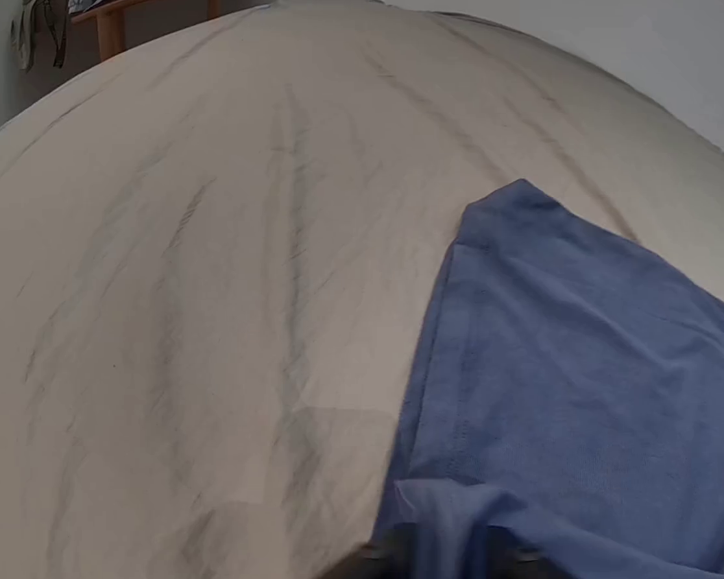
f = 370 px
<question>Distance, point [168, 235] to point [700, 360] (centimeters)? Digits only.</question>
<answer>34.1</answer>
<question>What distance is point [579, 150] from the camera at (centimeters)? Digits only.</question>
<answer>34.2</answer>
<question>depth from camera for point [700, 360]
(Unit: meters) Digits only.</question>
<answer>0.160</answer>
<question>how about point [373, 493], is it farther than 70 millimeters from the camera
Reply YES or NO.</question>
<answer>YES</answer>
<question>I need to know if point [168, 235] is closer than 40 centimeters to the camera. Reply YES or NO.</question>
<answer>YES</answer>
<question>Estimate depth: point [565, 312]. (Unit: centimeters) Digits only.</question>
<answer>18.0</answer>
